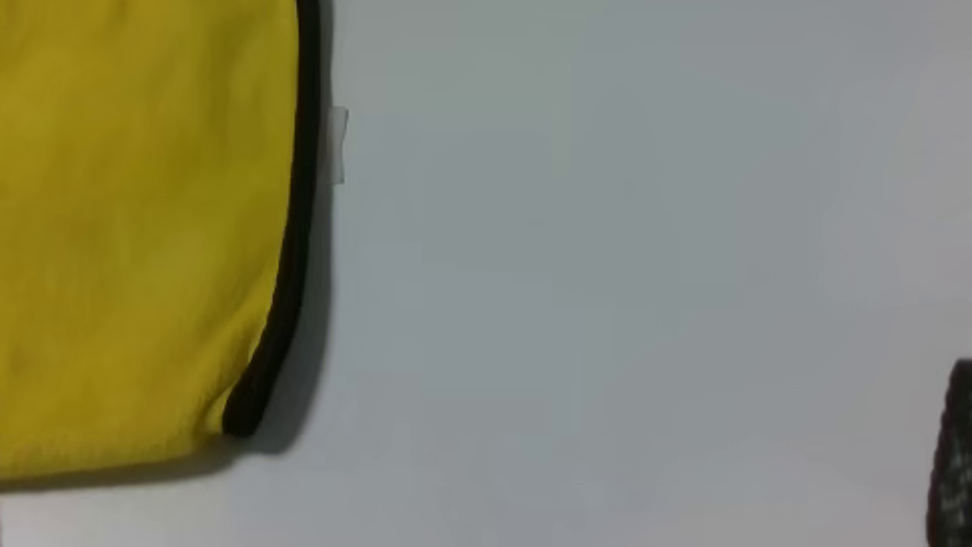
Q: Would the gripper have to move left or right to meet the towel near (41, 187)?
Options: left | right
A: left
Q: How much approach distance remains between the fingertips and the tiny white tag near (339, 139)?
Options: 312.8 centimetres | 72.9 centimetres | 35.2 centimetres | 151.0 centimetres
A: 35.2 centimetres
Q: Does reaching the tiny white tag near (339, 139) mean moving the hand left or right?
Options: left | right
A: left
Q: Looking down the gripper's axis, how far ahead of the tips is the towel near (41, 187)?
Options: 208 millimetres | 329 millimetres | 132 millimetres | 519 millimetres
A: 329 millimetres
